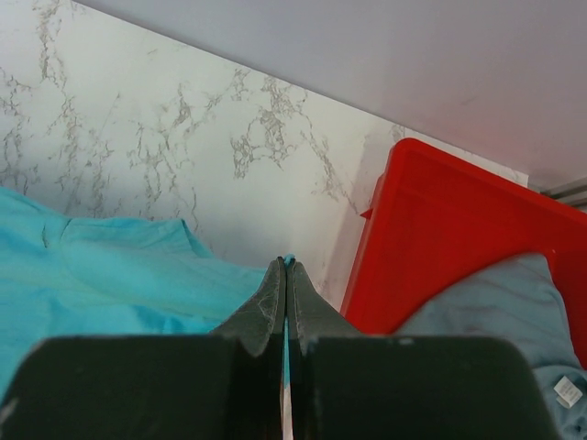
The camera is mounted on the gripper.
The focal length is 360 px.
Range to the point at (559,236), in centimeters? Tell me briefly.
I'd estimate 42.0 cm.
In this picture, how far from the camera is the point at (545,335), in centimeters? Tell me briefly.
Somewhere near 37.4 cm.
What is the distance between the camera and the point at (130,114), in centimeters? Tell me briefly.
38.8 cm from the camera.
